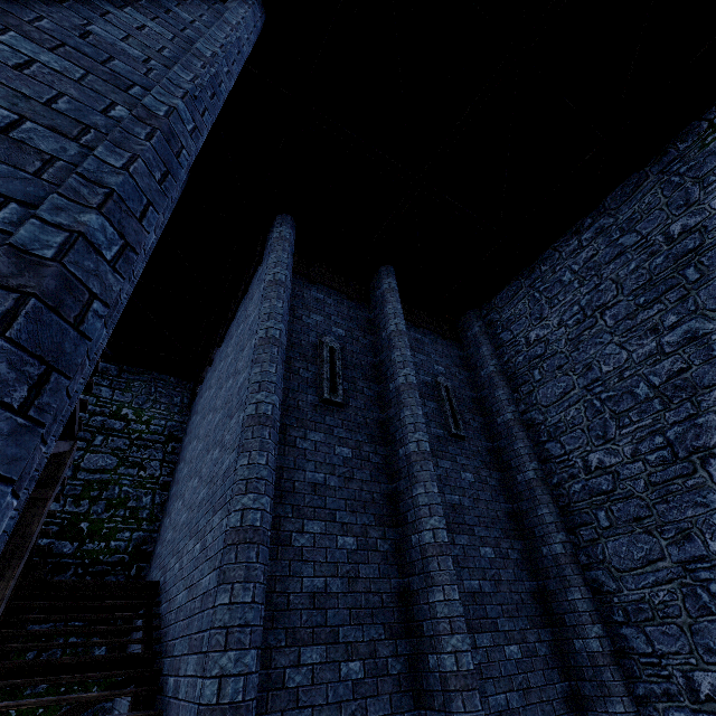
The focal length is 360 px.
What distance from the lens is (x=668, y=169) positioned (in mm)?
7754

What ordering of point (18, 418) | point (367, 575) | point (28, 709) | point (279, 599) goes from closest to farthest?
point (18, 418)
point (279, 599)
point (367, 575)
point (28, 709)

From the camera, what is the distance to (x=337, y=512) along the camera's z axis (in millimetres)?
5770

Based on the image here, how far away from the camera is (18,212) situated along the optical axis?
138 centimetres

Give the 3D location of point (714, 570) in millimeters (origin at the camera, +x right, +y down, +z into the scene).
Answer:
(5431, 3232, 5457)

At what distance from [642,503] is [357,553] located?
5218 millimetres

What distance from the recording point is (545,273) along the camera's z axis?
9711mm

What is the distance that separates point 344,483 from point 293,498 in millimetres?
975

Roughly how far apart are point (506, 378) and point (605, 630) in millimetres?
5468

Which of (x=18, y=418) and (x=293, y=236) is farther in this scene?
(x=293, y=236)

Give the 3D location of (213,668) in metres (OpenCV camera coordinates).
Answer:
(-1.38, 2.96, 3.41)

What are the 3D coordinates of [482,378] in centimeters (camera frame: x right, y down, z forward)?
(351, 58, 1007)

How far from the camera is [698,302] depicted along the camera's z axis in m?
6.60

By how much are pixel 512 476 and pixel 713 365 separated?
4.26 m

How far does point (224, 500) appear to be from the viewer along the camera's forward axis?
478 cm

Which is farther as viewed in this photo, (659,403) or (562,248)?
(562,248)

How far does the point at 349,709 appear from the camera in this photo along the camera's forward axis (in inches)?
173

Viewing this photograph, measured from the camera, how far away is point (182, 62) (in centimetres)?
285

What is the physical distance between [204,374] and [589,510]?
10967 mm

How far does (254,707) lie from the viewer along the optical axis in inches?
135

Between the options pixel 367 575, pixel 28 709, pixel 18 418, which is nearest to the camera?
pixel 18 418

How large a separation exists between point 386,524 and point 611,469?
4.61 meters

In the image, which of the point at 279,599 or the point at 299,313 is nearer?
the point at 279,599
